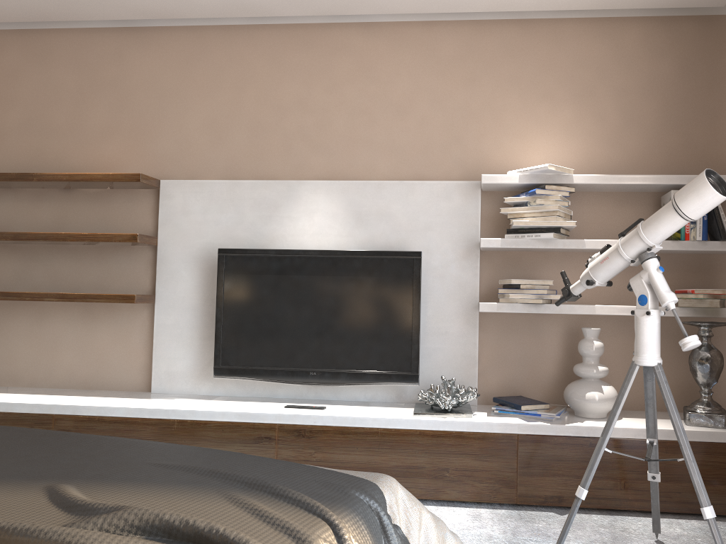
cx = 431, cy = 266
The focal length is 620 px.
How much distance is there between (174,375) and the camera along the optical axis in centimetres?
347

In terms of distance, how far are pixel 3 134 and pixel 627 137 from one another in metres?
3.60

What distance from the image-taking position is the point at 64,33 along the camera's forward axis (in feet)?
12.1

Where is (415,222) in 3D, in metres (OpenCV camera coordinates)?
(-0.09, -0.23, 3.38)

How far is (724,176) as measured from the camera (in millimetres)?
3063

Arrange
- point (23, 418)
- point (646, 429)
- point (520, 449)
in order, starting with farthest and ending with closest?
point (23, 418) > point (520, 449) > point (646, 429)

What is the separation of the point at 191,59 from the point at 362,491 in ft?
10.3

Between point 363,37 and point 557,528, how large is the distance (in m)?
2.71

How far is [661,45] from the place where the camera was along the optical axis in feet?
11.0

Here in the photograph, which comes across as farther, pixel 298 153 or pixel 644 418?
pixel 298 153

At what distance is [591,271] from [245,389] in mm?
2043

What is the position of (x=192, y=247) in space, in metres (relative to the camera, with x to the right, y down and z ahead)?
(-1.34, -0.10, 3.50)

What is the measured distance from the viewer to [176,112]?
11.8ft

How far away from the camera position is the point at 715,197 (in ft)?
6.61

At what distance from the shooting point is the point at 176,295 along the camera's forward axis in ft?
11.5

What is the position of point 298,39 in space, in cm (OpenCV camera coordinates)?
(-75, -129, 355)

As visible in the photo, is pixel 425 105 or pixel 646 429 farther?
pixel 425 105

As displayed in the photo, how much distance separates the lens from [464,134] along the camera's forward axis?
11.2 feet

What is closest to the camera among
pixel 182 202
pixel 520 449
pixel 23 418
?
pixel 520 449

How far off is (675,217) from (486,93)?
1.61 meters

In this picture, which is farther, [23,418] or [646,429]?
[23,418]

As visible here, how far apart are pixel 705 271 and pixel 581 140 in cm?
95

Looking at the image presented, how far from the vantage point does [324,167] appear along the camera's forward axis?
11.5 ft
